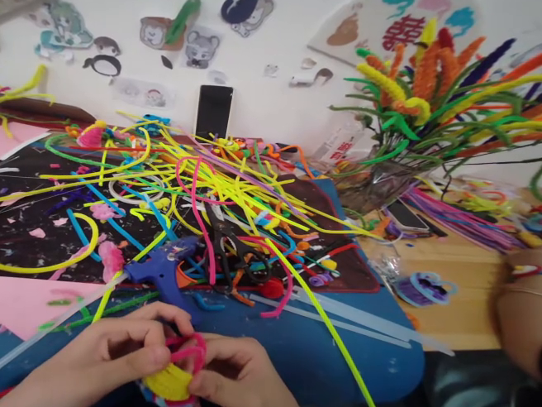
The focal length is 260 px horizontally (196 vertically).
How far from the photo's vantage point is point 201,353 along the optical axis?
18.0 centimetres

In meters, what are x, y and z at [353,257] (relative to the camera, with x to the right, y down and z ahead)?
(0.120, 0.110, 0.468)

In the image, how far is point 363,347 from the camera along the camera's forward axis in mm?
351

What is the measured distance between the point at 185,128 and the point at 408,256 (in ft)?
1.847

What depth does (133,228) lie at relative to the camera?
32.4 centimetres

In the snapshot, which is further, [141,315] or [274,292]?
[274,292]

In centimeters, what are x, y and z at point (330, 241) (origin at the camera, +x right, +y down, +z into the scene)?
(8.8, 8.2, 47.1)

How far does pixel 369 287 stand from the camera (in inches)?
16.87

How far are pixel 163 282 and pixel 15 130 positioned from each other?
45.4 cm

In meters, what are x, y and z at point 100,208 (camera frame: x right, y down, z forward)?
(-0.233, 0.011, 0.314)

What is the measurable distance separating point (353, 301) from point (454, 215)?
0.509 m

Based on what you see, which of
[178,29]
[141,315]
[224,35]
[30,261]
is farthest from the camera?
[224,35]

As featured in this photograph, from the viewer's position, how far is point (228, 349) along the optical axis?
0.670ft

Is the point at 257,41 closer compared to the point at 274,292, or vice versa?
the point at 274,292

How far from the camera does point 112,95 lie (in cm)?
48.6

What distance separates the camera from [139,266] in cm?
26.1

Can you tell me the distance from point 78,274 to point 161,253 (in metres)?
0.097

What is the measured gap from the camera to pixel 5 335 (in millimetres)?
180

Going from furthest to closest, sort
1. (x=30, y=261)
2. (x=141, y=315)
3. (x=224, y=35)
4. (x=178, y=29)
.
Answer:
1. (x=224, y=35)
2. (x=178, y=29)
3. (x=30, y=261)
4. (x=141, y=315)

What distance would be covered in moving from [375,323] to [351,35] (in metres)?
0.629

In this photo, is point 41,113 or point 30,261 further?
point 41,113

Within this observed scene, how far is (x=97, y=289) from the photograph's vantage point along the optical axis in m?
0.238

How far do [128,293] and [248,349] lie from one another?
14.3 centimetres
